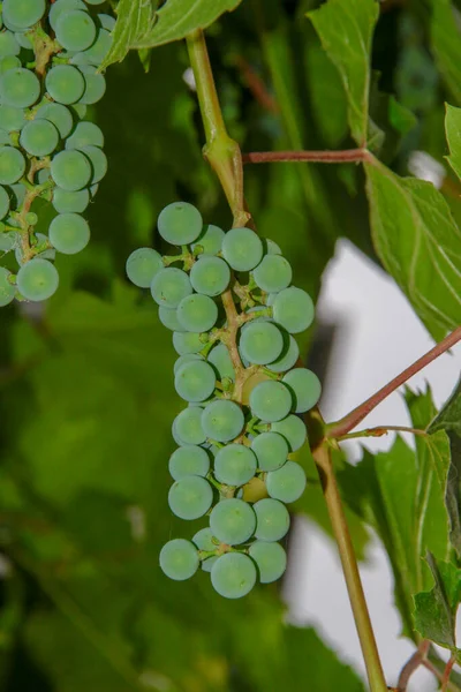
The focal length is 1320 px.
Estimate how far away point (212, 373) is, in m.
0.351
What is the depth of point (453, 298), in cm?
45.8
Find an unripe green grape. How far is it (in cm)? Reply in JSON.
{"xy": [233, 521], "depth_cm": 34.3}
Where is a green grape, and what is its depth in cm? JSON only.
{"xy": [293, 309], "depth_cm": 35.6}
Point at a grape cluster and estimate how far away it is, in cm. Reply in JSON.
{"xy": [231, 396], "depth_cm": 35.7}
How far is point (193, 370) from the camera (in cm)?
34.9
